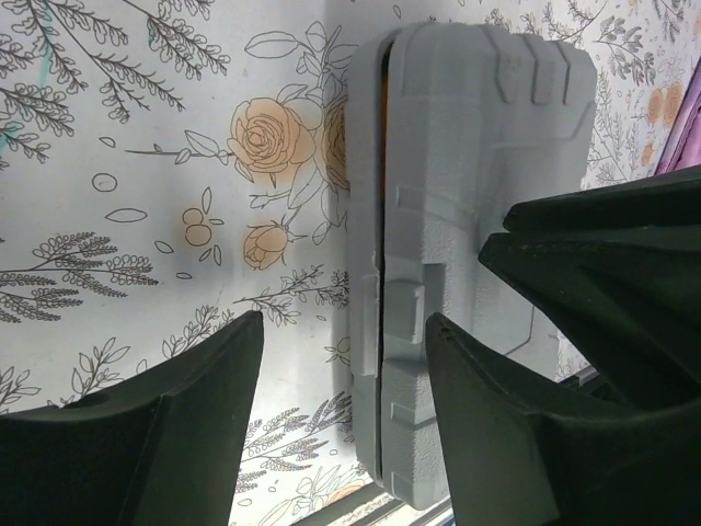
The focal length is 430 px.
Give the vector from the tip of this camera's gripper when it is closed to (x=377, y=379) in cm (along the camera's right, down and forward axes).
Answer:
(1.4, 2.7, 2.8)

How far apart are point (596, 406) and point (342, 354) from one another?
13.7 centimetres

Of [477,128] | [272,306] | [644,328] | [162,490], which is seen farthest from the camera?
[272,306]

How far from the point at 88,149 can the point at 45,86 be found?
18 millimetres

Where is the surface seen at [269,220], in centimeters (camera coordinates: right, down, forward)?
(-3.1, -1.8, 16.0)

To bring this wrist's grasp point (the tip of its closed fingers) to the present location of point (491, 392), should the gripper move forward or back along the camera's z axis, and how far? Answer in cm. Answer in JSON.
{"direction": "back", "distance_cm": 6.7}

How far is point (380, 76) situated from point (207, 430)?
118mm

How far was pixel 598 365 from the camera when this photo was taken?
13.3cm

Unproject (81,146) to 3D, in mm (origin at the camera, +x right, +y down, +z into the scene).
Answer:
(-76, -34, 118)

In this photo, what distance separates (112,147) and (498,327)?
6.13 inches

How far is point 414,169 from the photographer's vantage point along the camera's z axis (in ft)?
0.459

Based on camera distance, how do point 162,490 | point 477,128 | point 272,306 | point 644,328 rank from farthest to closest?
point 272,306 → point 477,128 → point 644,328 → point 162,490

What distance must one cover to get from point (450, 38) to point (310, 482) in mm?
198

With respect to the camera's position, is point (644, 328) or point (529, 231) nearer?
point (644, 328)

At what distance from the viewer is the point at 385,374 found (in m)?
0.170

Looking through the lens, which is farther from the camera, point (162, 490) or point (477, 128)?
point (477, 128)

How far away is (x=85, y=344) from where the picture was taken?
13.1 cm

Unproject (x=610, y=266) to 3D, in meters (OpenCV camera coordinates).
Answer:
(0.074, -0.001, 0.121)

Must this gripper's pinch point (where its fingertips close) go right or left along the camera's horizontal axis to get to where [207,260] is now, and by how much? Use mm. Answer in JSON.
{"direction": "left", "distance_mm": 47}

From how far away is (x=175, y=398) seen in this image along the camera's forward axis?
7.7 centimetres

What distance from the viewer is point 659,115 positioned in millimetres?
364

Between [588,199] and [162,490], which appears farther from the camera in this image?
[588,199]

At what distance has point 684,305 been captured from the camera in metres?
0.112

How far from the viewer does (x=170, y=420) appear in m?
0.074

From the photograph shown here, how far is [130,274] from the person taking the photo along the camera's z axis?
0.134m

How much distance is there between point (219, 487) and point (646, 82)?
0.404 m

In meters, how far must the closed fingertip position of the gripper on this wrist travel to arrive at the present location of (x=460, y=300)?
0.045
